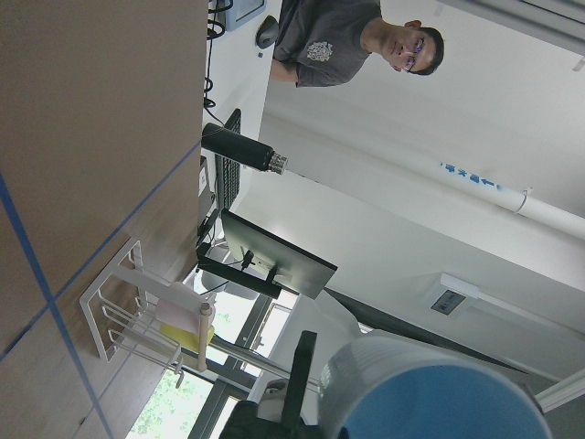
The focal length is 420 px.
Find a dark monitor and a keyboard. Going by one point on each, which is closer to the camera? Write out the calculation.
Dark monitor: at (299, 272), depth: about 115.6 cm
Keyboard: at (226, 168), depth: about 134.3 cm
Compare the depths: 115.6 < 134.3
Closer: dark monitor
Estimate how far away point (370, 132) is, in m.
2.608
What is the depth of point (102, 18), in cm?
42.7
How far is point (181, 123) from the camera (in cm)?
70.0
